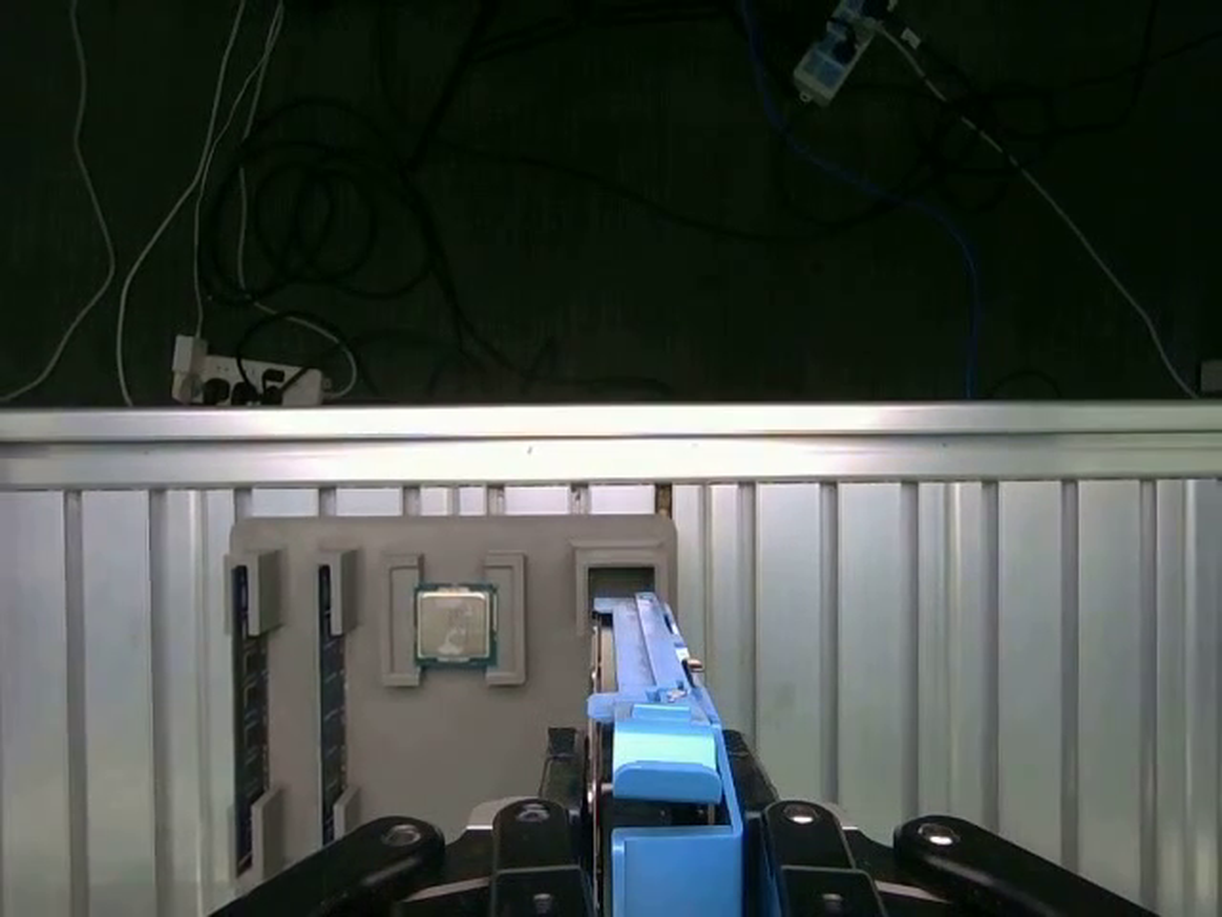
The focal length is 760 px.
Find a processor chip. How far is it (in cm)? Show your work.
Location: (455, 616)
Edge pixels: (417, 625), (493, 625)
Size in pixels = 493 - 417 = 76 px
Real size ≈ 3.4 cm
Depth = focal length * real size / size in pixels = 760 * 3.4 / 76 = 34.0 cm
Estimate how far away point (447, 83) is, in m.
1.152
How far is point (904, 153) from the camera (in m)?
1.174
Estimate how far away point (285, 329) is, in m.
1.163
